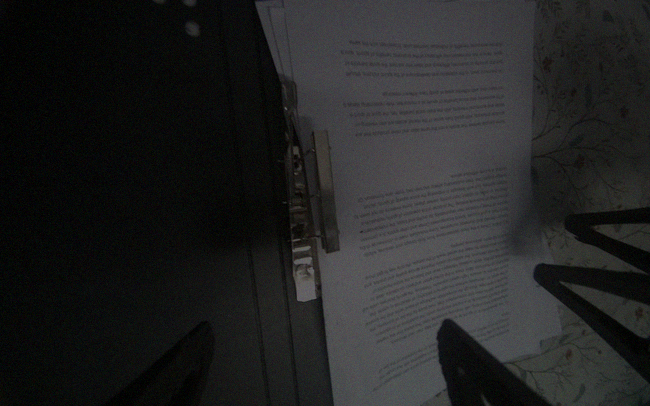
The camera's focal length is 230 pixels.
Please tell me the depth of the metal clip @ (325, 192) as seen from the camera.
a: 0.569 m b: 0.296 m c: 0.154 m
c: 0.154 m
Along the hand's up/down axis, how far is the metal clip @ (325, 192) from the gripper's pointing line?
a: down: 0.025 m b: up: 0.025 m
b: up: 0.025 m
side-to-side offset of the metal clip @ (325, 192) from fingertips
right: 0.002 m
